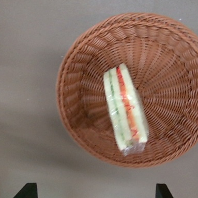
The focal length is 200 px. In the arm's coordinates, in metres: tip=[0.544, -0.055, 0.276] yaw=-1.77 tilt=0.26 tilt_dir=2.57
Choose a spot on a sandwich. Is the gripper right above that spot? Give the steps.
Sandwich: at (125, 110)
Where the gripper would land: (115, 108)
Error right in the picture ~ 0.018 m
Error up in the picture ~ -0.002 m
Picture right, in the arm's axes = (cos(yaw), sin(yaw)) = (cos(-1.77), sin(-1.77)) = (-0.198, -0.980)
Picture up, in the arm's axes = (-sin(yaw), cos(yaw)) = (0.980, -0.198)
Move = error right * picture right + error up * picture up = 0.018 * (-0.198, -0.980) + (-0.002) * (0.980, -0.198) = (-0.006, -0.017) m
New position = tip + move = (0.544, -0.055) + (-0.006, -0.017) = (0.538, -0.072) m
Distance to move = sqrt((-0.006)**2 + (-0.017)**2) = 0.018 m
Lined up (within 0.02 m)? 0.018 < 0.02, so yes
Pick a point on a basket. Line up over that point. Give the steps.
Basket: at (173, 52)
Where the gripper would land: (115, 108)
Error right in the picture ~ 0.101 m
Error up in the picture ~ 0.085 m
Picture right, in the arm's axes = (cos(yaw), sin(yaw)) = (cos(-1.77), sin(-1.77)) = (-0.198, -0.980)
Picture up, in the arm's axes = (-sin(yaw), cos(yaw)) = (0.980, -0.198)
Move = error right * picture right + error up * picture up = 0.101 * (-0.198, -0.980) + 0.085 * (0.980, -0.198) = (0.063, -0.116) m
New position = tip + move = (0.544, -0.055) + (0.063, -0.116) = (0.607, -0.171) m
Distance to move = sqrt(0.063**2 + (-0.116)**2) = 0.132 m
Already lined up (within 0.02 m)? 0.132 >= 0.02, so no
